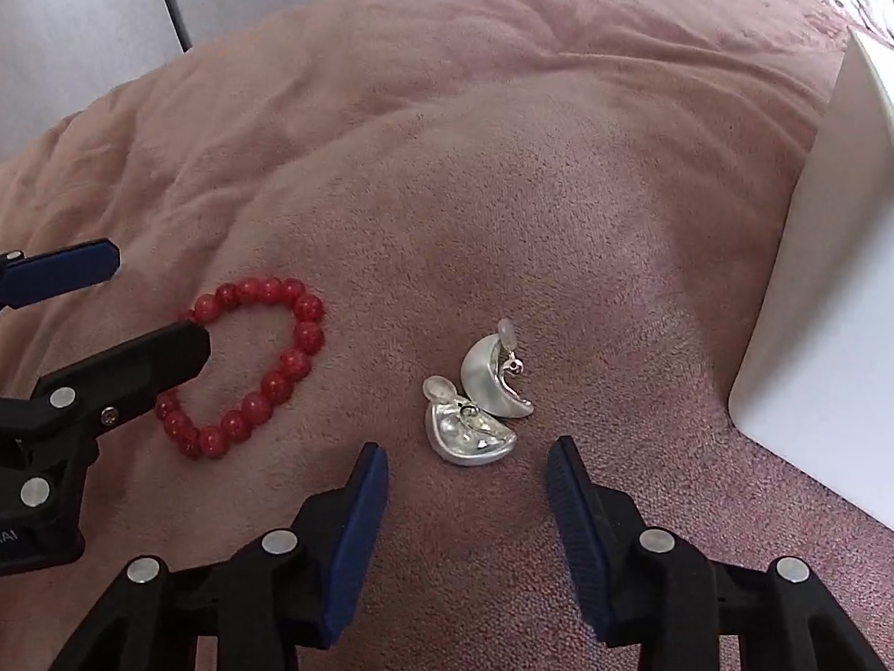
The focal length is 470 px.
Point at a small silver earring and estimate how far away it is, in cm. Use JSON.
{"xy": [492, 362], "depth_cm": 13.2}
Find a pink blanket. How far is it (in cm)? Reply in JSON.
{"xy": [569, 144], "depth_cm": 18.3}
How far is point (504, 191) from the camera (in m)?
0.171
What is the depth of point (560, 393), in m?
0.133
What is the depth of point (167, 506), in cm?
12.0
